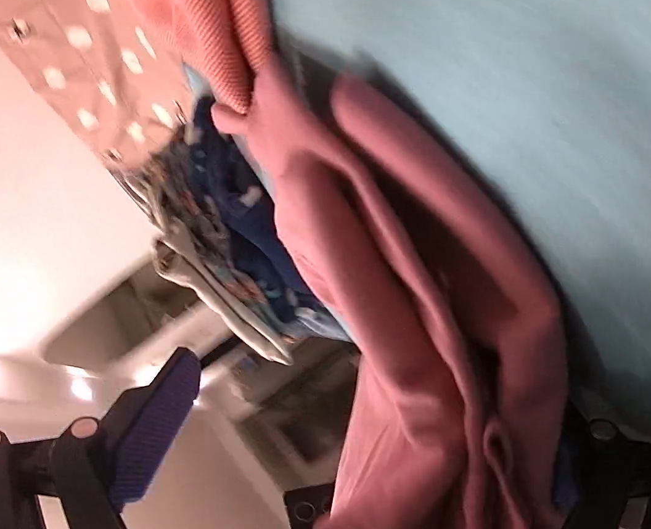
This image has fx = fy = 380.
> how far is it the spot at pixel 593,338 to the spot at pixel 261,450
A: 969.4 centimetres
B: 619.2 centimetres
B
> how far the spot at pixel 180,475 from the spot at pixel 545,104
A: 136.0 centimetres
B: 459.2 centimetres
C: 249.9 centimetres
D: 843.8 centimetres
B
> Is the spot at pixel 180,475 at a shallower depth than the spot at pixel 593,338?
A: No
B: Yes
A
> I want to know how far the spot at pixel 545,104 is from the camera.
A: 4.6 centimetres
B: 2.2 centimetres
C: 1.5 centimetres
D: 3.2 centimetres
A
> the depth at the spot at pixel 418,57?
A: 1.5 centimetres
B: 3.1 centimetres
C: 0.8 centimetres
D: 6.3 centimetres
D
> Work out how far the spot at pixel 454,271 is from the camera's viewpoint.
A: 4.1 centimetres
B: 31.6 centimetres
C: 15.9 centimetres
D: 8.0 centimetres
D
> How far away from the viewer does the spot at pixel 455,489 sit?
A: 7.2 centimetres
B: 14.2 centimetres
A
